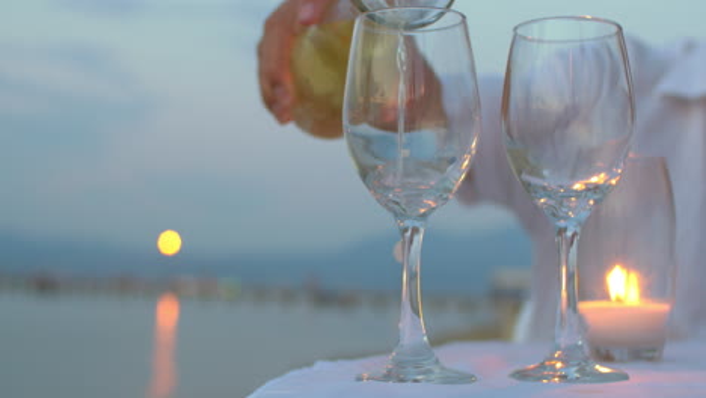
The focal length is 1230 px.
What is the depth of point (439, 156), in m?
0.689
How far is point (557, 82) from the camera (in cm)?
70.0
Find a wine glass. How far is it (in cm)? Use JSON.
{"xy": [412, 146], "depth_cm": 68.9}
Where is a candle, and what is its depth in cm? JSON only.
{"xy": [625, 315], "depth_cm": 86.0}
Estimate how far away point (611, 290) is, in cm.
86.4
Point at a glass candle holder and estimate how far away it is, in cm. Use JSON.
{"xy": [629, 266], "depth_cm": 85.5}
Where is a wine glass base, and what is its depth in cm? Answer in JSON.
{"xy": [569, 373], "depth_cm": 70.2}
